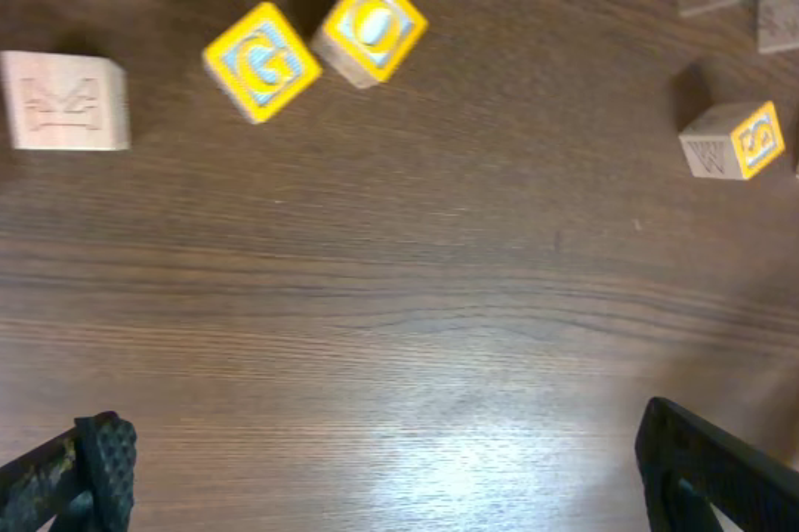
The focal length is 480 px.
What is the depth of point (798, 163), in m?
0.309
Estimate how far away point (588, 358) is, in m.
0.295
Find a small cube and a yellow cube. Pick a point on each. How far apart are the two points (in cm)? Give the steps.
Small cube: at (733, 141), depth ≈ 24.7 cm
Yellow cube: at (372, 30), depth ≈ 18.1 cm
Difference in the image plane ≈ 18.9 cm
Depth difference = 24.7 − 18.1 = 6.6 cm
Straight-line distance = √(difference in the image plane² + depth difference²) = √(18.9² + 6.6²) = 20.0 cm
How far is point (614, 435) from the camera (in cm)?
31.9
